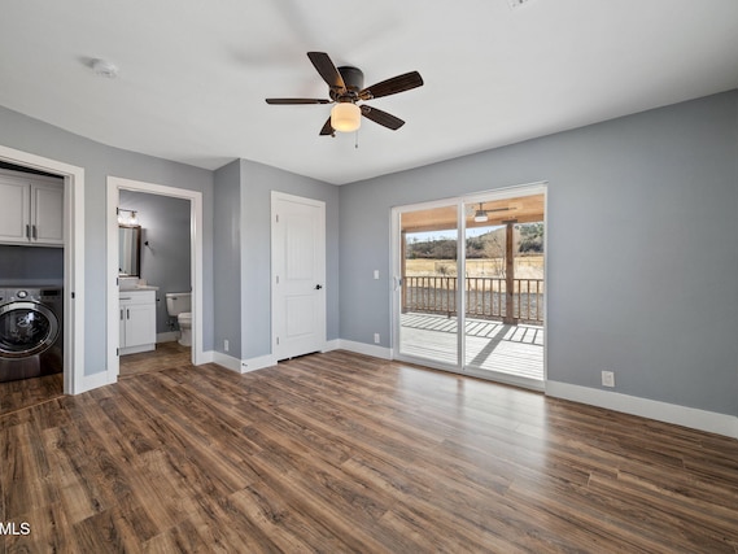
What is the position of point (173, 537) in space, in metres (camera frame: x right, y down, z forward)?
(-0.88, 1.16, 1.40)

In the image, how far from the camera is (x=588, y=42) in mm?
1941

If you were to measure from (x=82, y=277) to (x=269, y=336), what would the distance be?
1.97m

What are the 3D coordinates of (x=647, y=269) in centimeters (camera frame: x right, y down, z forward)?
(225, -6, 278)

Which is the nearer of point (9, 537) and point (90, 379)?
point (9, 537)

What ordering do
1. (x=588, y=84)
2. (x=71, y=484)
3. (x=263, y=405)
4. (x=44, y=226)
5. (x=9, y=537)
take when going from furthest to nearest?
(x=44, y=226)
(x=263, y=405)
(x=588, y=84)
(x=71, y=484)
(x=9, y=537)

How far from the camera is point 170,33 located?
1.75m

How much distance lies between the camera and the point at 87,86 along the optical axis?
2192mm

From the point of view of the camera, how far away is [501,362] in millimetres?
3879

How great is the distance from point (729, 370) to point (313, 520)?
306 centimetres

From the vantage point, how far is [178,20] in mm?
1659

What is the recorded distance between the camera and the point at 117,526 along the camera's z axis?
144 cm

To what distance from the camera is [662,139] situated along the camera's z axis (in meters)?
2.72

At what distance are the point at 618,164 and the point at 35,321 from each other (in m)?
5.94

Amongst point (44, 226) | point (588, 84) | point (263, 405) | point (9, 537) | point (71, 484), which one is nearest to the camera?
point (9, 537)

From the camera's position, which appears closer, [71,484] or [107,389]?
[71,484]

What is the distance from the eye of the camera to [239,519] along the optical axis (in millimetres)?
1536

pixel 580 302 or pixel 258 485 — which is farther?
pixel 580 302

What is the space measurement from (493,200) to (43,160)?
4334mm

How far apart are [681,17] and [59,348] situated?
5907 mm

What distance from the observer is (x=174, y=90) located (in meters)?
2.28

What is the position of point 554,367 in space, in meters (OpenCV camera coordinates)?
(1.75, 0.86, 3.20)

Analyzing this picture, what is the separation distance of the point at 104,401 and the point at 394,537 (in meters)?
2.84
